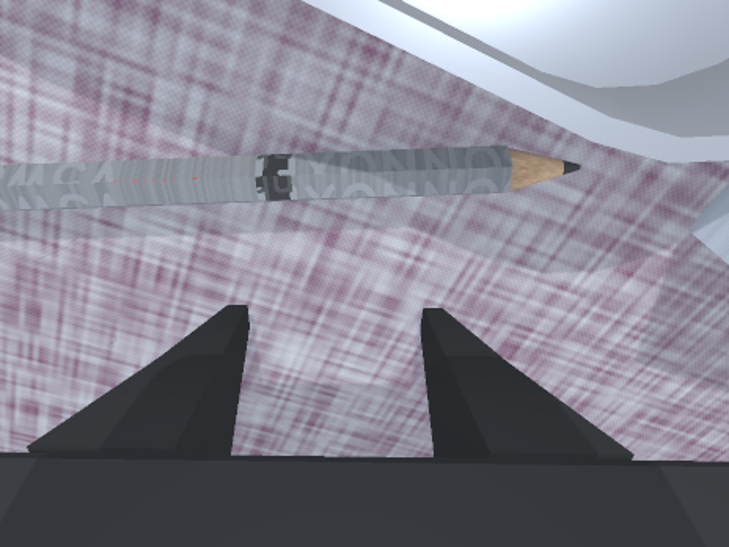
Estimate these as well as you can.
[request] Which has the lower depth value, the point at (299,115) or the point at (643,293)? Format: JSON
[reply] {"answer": "point at (299,115)"}
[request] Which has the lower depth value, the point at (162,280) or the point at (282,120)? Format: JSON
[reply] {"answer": "point at (282,120)"}
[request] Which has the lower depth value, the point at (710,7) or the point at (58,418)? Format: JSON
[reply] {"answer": "point at (710,7)"}
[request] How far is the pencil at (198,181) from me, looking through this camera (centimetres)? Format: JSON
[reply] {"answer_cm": 8.1}
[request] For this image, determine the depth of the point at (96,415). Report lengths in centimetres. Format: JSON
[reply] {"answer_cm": 6.3}
